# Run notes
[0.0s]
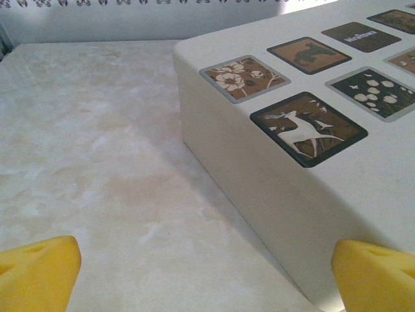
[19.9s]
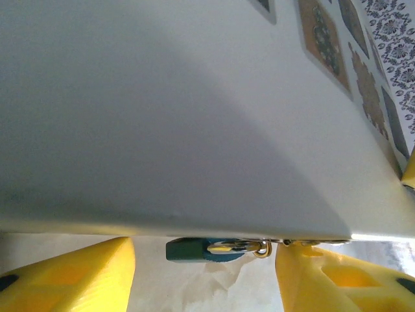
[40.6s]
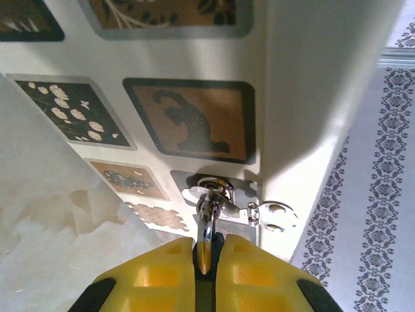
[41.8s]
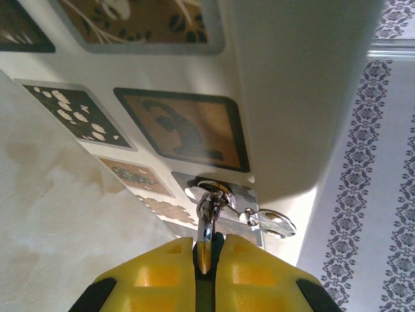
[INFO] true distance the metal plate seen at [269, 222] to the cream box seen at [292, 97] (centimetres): 6.4
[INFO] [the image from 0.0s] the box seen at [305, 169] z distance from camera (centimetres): 10.1
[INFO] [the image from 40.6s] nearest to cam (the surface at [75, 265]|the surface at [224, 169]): surface at [224, 169]
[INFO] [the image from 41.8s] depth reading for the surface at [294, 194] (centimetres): 7.2
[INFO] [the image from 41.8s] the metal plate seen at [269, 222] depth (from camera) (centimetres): 9.6
